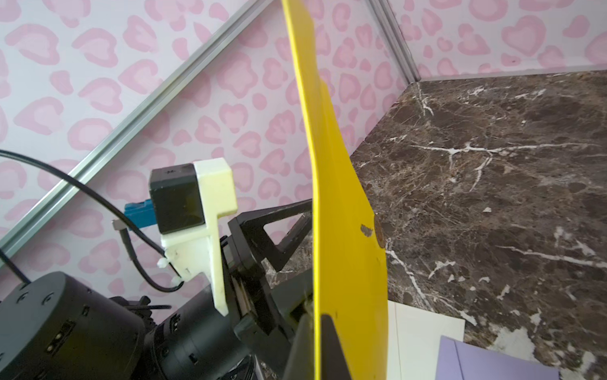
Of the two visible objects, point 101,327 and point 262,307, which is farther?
point 262,307

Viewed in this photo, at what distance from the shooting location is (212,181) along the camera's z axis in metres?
0.153

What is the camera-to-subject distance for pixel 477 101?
0.530 metres

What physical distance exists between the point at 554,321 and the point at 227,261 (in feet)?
1.120

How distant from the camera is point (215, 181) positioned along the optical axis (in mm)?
153

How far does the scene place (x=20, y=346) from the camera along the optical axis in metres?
0.121

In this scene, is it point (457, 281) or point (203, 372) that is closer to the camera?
point (203, 372)

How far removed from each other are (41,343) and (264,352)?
0.102m

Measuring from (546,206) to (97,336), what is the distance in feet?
1.556

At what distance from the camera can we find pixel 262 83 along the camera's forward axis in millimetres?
614

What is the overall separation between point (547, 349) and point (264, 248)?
304 mm

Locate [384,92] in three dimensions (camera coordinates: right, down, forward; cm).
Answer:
(23.2, -25.8, 74.6)

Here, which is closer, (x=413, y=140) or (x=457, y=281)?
(x=457, y=281)

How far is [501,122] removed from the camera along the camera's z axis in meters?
0.464

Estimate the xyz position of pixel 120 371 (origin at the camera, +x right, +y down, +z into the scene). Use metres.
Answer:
(-0.095, 0.088, 0.149)

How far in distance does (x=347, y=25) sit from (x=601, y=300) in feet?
2.115

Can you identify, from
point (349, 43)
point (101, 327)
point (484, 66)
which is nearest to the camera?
point (101, 327)

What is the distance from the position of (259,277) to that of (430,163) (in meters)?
0.437

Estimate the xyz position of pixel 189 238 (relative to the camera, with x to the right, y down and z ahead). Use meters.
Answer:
(-0.066, 0.026, 0.161)

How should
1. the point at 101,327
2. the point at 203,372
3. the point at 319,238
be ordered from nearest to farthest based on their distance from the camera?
the point at 319,238 < the point at 101,327 < the point at 203,372

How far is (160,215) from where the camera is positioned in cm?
15.5

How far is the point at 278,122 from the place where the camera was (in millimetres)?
656

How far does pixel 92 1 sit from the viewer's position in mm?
462
